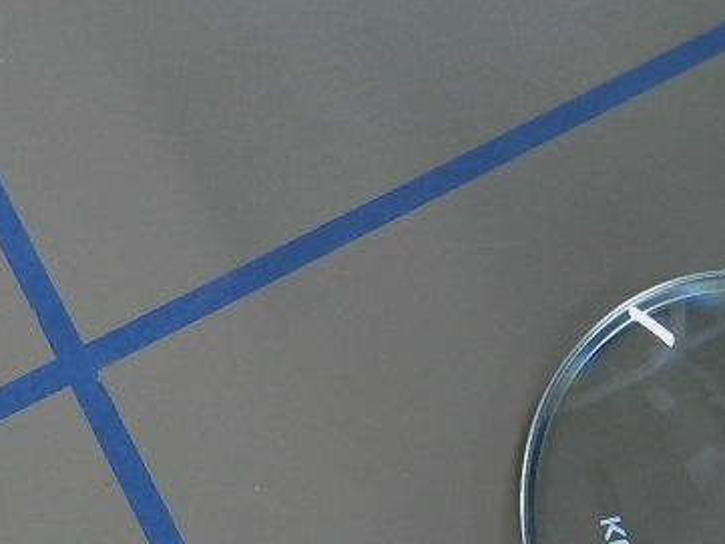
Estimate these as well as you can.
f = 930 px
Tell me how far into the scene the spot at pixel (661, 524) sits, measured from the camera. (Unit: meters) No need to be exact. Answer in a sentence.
The spot at pixel (661, 524) is at a depth of 0.33 m.
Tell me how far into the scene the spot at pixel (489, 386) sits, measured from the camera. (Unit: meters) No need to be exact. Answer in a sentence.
The spot at pixel (489, 386) is at a depth of 0.33 m.
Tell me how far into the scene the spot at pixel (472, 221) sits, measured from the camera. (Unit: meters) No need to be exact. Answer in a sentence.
The spot at pixel (472, 221) is at a depth of 0.35 m.
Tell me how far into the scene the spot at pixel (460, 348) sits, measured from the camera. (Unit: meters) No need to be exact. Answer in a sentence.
The spot at pixel (460, 348) is at a depth of 0.33 m.
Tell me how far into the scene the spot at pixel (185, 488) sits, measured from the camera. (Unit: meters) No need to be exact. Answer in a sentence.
The spot at pixel (185, 488) is at a depth of 0.30 m.
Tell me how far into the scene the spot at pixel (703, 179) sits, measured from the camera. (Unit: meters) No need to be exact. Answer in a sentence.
The spot at pixel (703, 179) is at a depth of 0.37 m.
